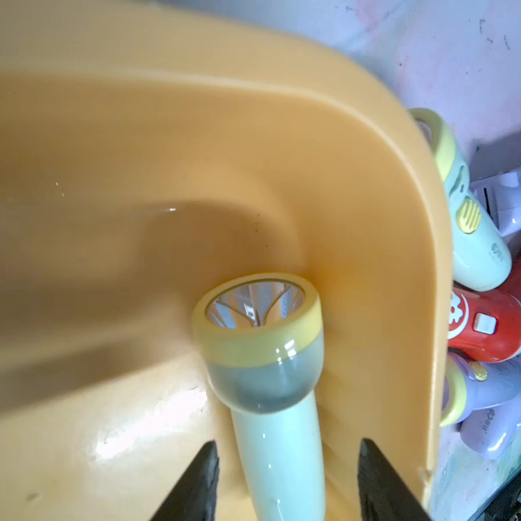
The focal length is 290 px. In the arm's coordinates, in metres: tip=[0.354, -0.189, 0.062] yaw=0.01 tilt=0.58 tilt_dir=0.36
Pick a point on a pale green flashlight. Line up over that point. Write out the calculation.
Pale green flashlight: pixel (279, 432)
Where the gripper would land: (233, 370)
Offset right in the image: about 0.004 m
Offset up in the image: about -0.007 m
Image right, in the arm's axes = (cos(yaw), sin(yaw)) = (cos(0.01), sin(0.01)) = (1.000, 0.010)
Image up, in the arm's axes = (-sin(yaw), cos(yaw)) = (-0.010, 1.000)
Move = offset right * image right + offset up * image up = 0.004 * (1.000, 0.010) + (-0.007) * (-0.010, 1.000) = (0.004, -0.007) m
Goal = tip + move = (0.354, -0.189) + (0.004, -0.007) = (0.358, -0.196) m
Length of the move = sqrt(0.004^2 + (-0.007)^2) = 0.008 m
Lined up before moving (within 0.02 m)? 0.008 < 0.02, so yes
